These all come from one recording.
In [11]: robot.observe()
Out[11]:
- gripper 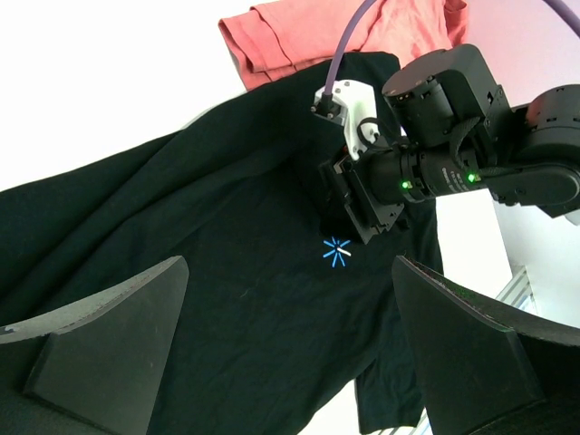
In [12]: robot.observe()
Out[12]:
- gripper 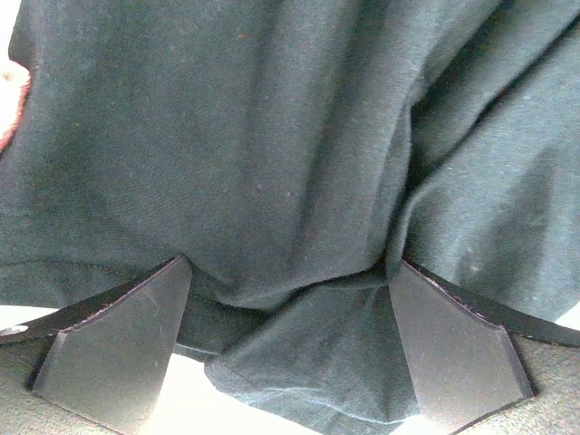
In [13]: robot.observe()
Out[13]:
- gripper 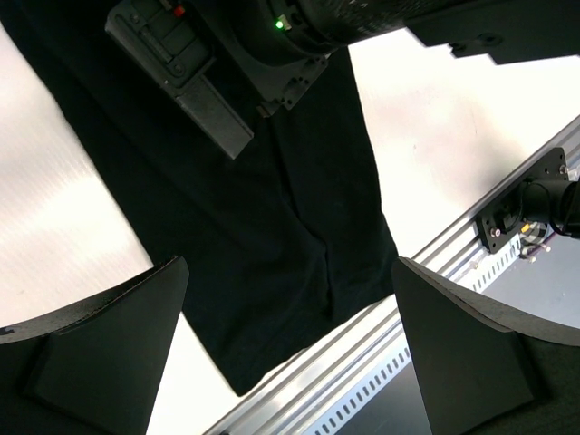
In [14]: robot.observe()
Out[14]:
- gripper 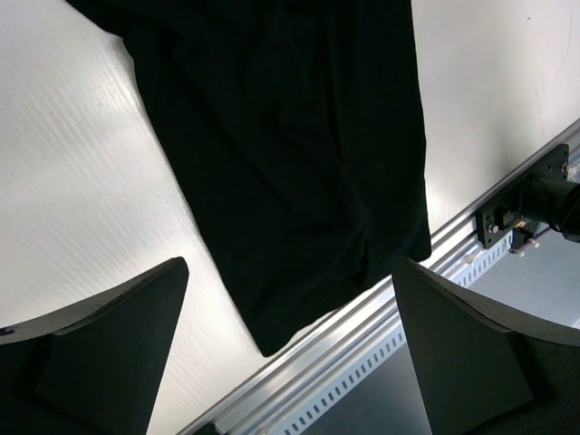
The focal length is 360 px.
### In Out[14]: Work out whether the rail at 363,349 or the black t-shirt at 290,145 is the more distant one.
the rail

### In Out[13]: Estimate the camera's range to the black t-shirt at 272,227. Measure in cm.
33.1 cm

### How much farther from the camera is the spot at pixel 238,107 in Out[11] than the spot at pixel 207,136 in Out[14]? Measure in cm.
13.3 cm

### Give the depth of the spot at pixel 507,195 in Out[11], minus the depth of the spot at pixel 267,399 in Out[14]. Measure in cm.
-12.6 cm

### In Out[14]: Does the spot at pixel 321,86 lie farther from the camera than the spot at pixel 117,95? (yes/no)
yes

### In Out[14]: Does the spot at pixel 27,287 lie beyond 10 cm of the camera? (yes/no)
yes

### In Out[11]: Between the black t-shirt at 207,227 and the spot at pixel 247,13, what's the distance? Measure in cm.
26.3 cm

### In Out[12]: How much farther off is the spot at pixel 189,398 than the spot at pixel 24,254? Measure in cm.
5.7 cm

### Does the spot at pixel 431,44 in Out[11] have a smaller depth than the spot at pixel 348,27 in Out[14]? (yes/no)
no

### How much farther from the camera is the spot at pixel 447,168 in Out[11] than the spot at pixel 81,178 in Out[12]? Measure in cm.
16.8 cm

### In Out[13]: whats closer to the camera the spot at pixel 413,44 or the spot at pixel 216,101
the spot at pixel 216,101

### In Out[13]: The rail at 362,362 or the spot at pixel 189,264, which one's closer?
the spot at pixel 189,264

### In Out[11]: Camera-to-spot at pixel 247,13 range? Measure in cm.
42.4 cm

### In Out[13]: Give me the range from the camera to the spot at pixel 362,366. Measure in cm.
44.4 cm

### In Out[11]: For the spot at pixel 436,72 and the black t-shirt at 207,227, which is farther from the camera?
the black t-shirt at 207,227

